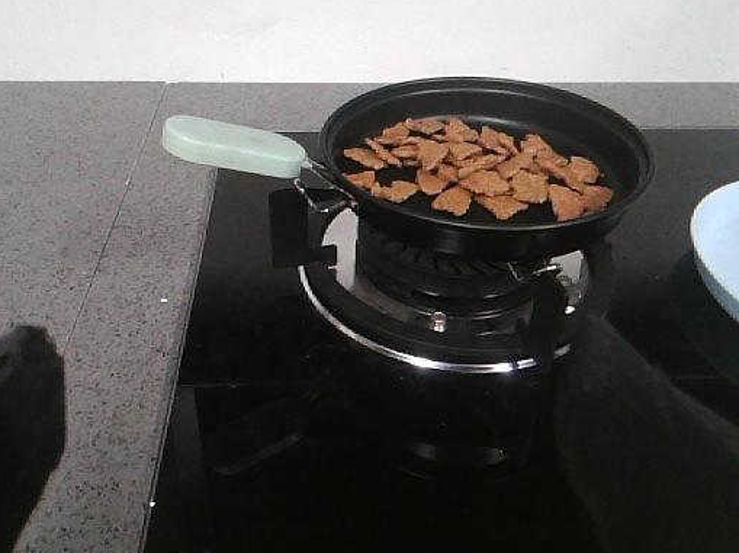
If I'm looking through this camera, how far away is the spot at pixel [64, 202]?
A) 32 centimetres B) 47 centimetres
-> B
What is the distance between the spot at pixel [356, 90] and the spot at pixel [696, 260], measured point to point?
A) 33 centimetres B) 59 centimetres
-> A
The spot at pixel [607, 394] vs the spot at pixel [260, 272]: is the first one farther from the camera?
A) No B) Yes
-> A
At what distance from the camera does the spot at pixel [356, 90] appear?
A) 62 centimetres B) 135 centimetres
-> A
